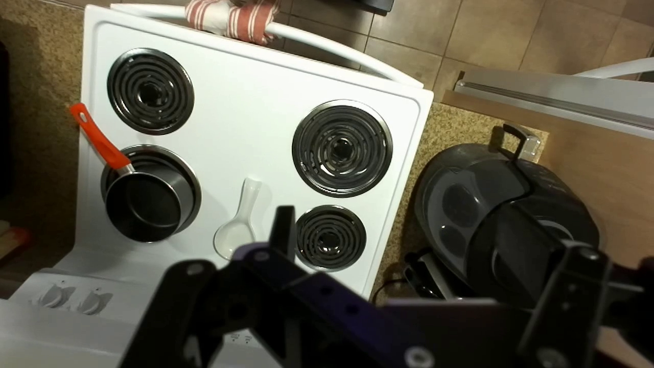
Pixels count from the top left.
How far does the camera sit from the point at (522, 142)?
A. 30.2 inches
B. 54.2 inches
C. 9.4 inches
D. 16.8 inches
A. 30.2 inches
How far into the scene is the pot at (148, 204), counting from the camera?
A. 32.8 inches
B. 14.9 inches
A. 32.8 inches
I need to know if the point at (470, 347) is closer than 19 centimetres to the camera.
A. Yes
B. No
A. Yes
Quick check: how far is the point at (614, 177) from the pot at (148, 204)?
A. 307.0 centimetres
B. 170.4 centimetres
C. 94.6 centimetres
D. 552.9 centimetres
C. 94.6 centimetres
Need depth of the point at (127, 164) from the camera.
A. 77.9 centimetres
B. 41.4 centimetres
A. 77.9 centimetres
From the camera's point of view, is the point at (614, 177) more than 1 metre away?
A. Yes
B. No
B. No
